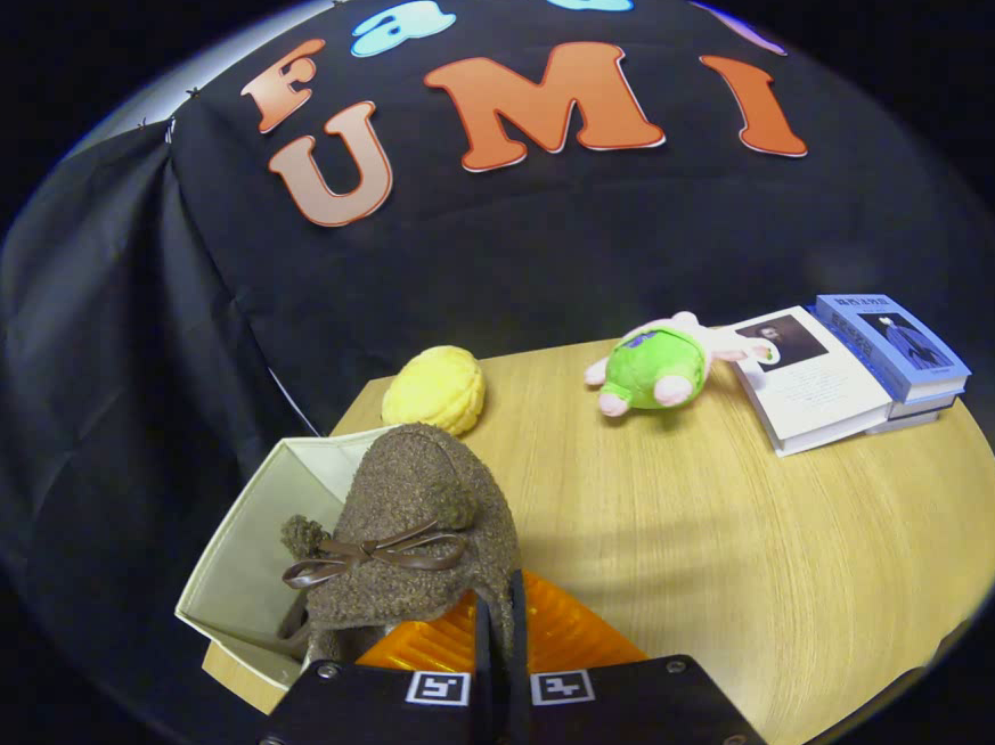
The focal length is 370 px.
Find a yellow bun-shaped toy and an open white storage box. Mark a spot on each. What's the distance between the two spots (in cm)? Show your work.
Yellow bun-shaped toy: pixel (435, 389), depth ≈ 50.1 cm
Open white storage box: pixel (247, 551), depth ≈ 28.4 cm
Gap across the image ≈ 25.5 cm
Depth gap = 50.1 − 28.4 = 21.7 cm
Total distance = √(gap across the image² + depth gap²) = √(25.5² + 21.7²) = 33.5 cm
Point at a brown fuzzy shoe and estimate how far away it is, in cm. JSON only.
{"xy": [413, 529], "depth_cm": 12.9}
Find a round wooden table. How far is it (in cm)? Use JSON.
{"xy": [766, 563], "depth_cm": 25.8}
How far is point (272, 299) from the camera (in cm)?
78.9
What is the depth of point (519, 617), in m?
0.10
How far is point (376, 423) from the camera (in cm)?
67.0
